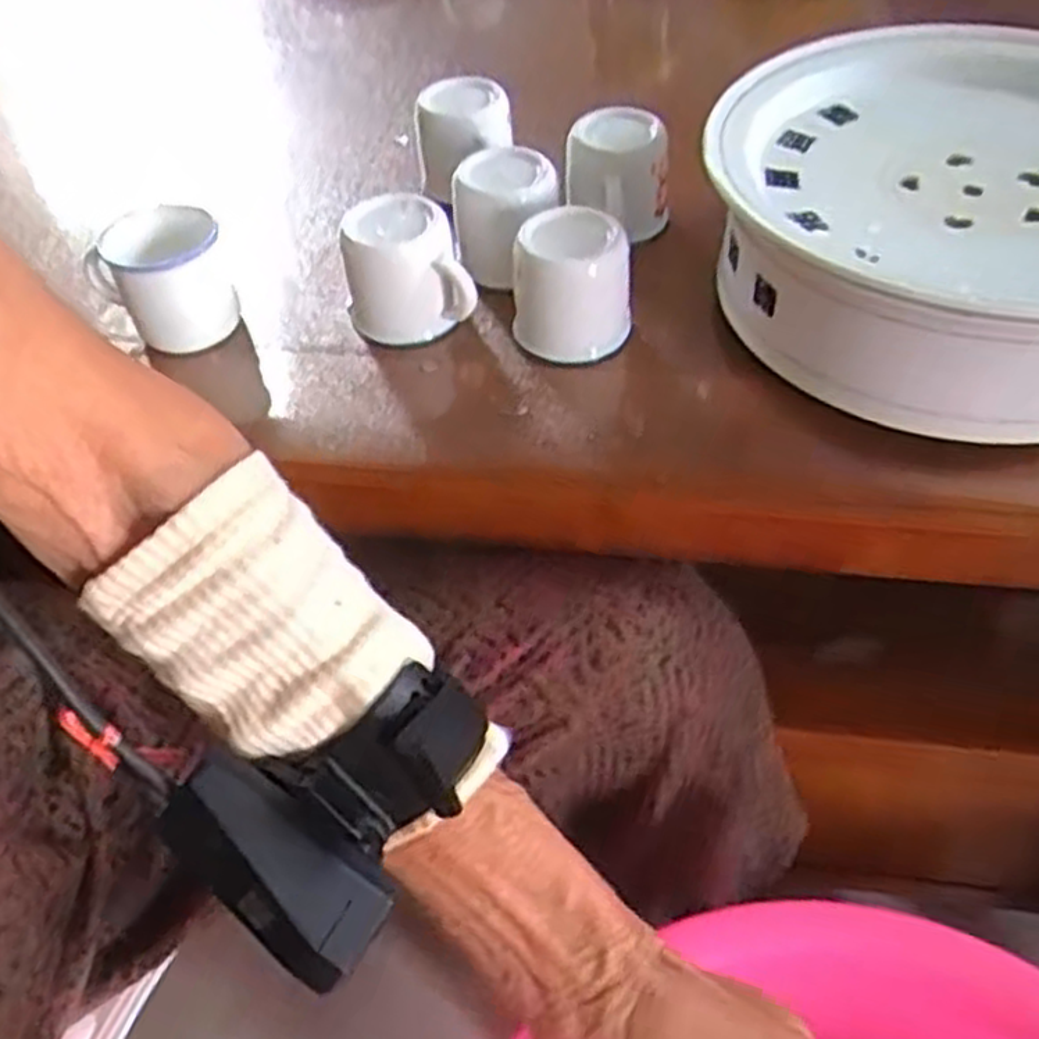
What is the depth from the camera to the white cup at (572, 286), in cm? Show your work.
Opposite edges: (572, 205), (572, 366)
Actual size across the view ≈ 7.3 cm
Size in the image = 366 - 205 = 161 px
Focal length ≈ 960 px
Distance from the camera = focal length * actual size / size in the image = 960 * 7.3 / 161 = 43.5 cm
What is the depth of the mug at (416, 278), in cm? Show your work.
Opposite edges: (408, 193), (408, 347)
Actual size across the view ≈ 7.3 cm
Size in the image = 347 - 193 = 154 px
Distance from the camera = focal length * actual size / size in the image = 960 * 7.3 / 154 = 45.5 cm
